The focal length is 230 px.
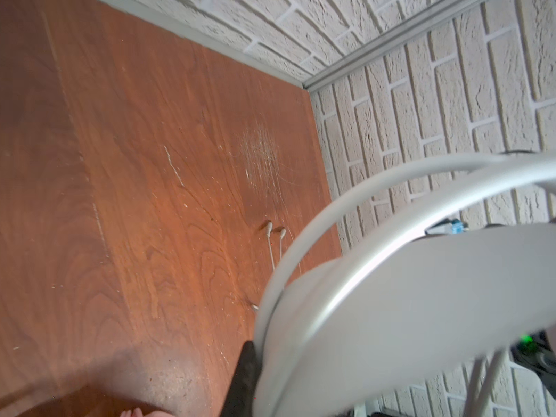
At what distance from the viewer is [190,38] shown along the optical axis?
375 mm

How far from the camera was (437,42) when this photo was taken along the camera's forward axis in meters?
0.572

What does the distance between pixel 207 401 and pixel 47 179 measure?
0.993ft

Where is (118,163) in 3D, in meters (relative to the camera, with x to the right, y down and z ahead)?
(-0.179, -0.046, 0.252)

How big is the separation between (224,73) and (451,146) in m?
0.536

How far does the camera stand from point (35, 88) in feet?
0.671

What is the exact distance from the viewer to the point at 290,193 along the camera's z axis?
534mm

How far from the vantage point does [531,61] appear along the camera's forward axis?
1.641 ft

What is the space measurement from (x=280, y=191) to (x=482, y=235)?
0.438m

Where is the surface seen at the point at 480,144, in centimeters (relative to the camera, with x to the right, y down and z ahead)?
(44.7, -13.1, 55.7)

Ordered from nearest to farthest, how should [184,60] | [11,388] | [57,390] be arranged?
[11,388], [57,390], [184,60]

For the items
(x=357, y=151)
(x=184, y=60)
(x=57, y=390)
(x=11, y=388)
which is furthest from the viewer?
(x=357, y=151)

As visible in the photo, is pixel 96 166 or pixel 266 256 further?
pixel 266 256

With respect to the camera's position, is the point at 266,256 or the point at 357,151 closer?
the point at 266,256

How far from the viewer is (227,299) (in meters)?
0.344

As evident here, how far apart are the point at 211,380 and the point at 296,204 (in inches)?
14.12

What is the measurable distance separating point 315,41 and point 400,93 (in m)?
0.250

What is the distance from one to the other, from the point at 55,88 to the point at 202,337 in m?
0.306

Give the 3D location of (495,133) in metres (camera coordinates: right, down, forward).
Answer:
(0.464, -0.149, 0.542)

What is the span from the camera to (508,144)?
0.533m

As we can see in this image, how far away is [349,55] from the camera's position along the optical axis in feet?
2.136

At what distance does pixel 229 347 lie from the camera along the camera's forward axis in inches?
13.14

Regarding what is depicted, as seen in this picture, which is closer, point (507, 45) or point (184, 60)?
point (184, 60)
